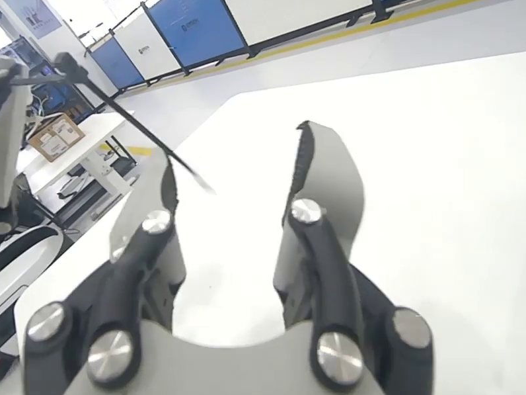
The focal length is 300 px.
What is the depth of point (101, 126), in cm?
168.2
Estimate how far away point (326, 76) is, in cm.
198.2
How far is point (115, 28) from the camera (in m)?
4.108
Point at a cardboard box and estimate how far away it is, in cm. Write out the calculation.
Location: (59, 133)
Opposite edges: (39, 153), (71, 120)
Size in pixels = √((71 − 39)² + (153 − 120)²) = 46 px
Actual size ≈ 24.4 cm
Distance from the camera = focal length × actual size / size in pixels = 300 × 24.4 / 46 = 159.1 cm
